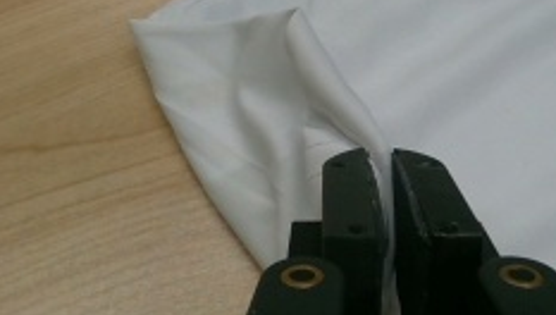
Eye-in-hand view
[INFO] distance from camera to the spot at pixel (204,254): 0.13 metres
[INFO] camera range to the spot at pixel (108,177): 0.13 metres
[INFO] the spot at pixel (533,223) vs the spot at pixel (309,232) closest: the spot at pixel (309,232)
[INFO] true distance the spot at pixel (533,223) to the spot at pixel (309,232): 0.08 metres
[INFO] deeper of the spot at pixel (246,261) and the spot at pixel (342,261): the spot at pixel (246,261)
